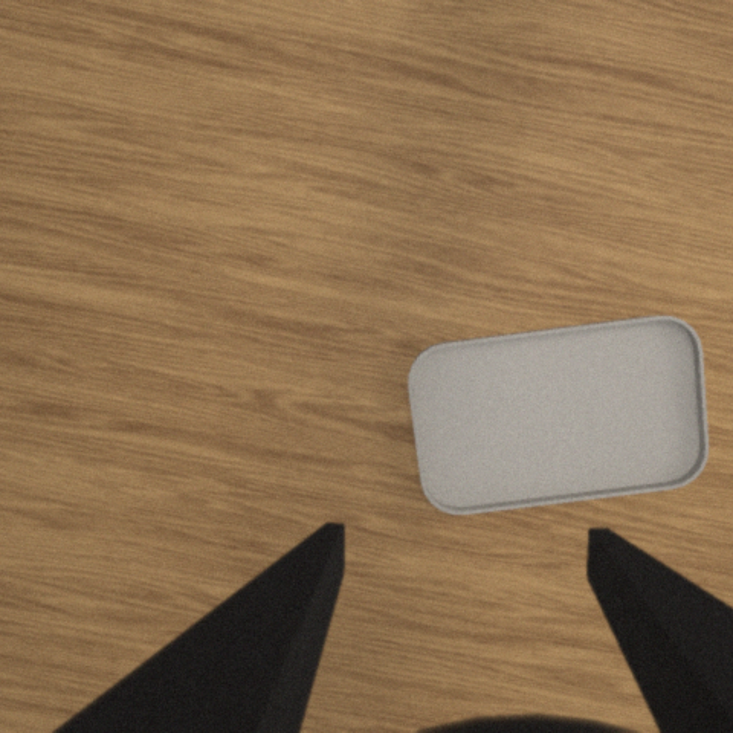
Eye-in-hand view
what's the side-to-side gap from the fingers to the tray located at x=559, y=414
Give it in m. Use a full sentence.
Answer:
The lateral offset of the tray located at x=559, y=414 from the gripper fingertips is 0.080 m right.
From the jaws, how far left or right is pixel x=238, y=578 in m? Use a full sentence.
Answer:
Measured left/right from the fingertips, pixel x=238, y=578 sits 0.151 m left.
what is distance of the tray located at x=559, y=414 to the camera
Give it in m. Use a full sentence.
Answer:
The distance from the camera to the tray located at x=559, y=414 comes out to 0.425 m.
What is the forward (approach-axis) distance from the jaw tips to pixel x=700, y=425 in m? Use a full sentence.
Answer:
In the pointing direction, the distance still to close between the jaws and pixel x=700, y=425 is 0.263 m.
